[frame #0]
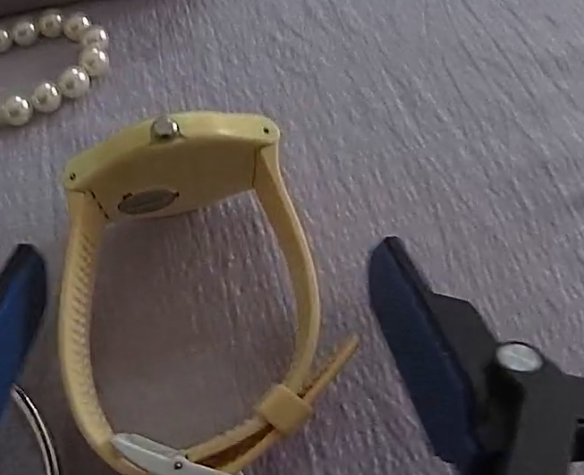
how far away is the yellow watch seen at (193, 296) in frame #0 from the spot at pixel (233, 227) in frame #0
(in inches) About 0.8 in
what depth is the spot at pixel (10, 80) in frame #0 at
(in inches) About 6.0 in
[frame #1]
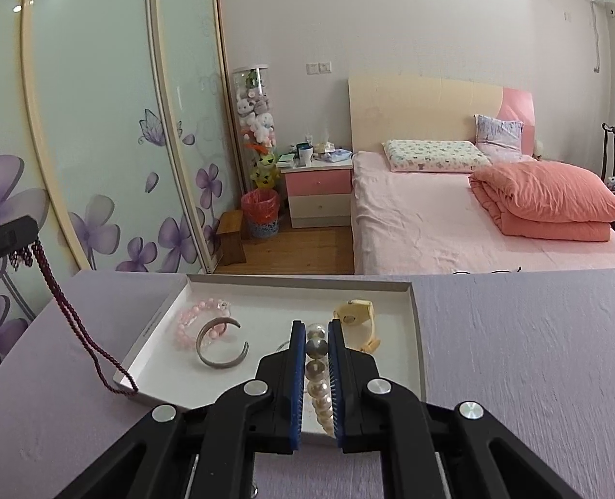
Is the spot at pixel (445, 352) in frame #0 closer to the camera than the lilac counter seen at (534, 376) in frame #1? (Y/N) Y
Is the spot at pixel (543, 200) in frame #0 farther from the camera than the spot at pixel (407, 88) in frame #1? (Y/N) N
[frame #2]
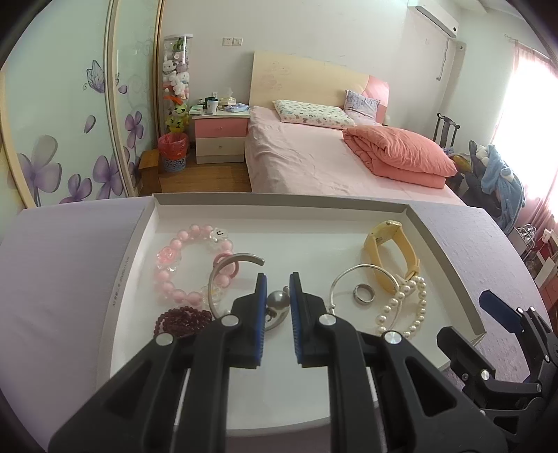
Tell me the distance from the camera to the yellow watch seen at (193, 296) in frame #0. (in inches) About 5.1 in
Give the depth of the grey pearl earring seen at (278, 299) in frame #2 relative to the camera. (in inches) About 4.7 in
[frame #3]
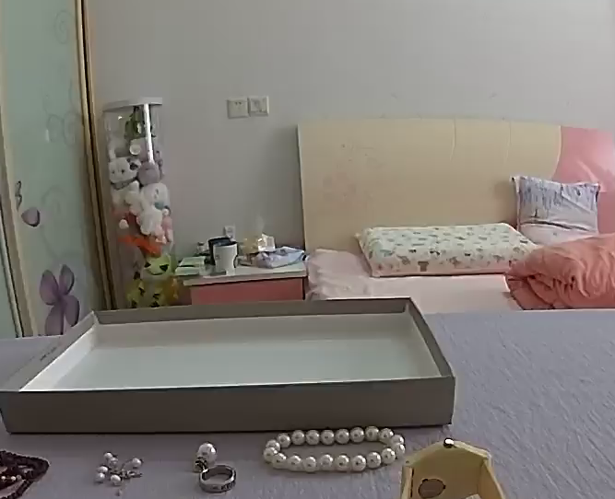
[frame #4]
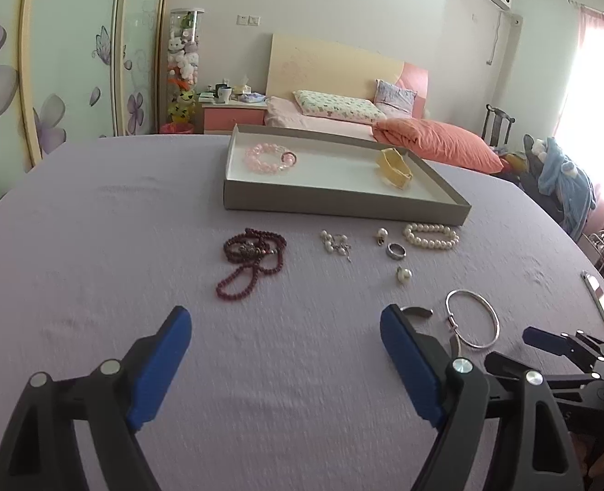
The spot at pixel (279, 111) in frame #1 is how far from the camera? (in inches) About 80.6 in
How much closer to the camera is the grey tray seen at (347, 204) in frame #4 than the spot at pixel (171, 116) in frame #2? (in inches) 47.6 in
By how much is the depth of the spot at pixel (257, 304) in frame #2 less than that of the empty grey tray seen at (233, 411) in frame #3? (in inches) 10.5 in
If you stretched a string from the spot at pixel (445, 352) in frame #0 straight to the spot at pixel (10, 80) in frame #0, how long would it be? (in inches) About 5.8 in
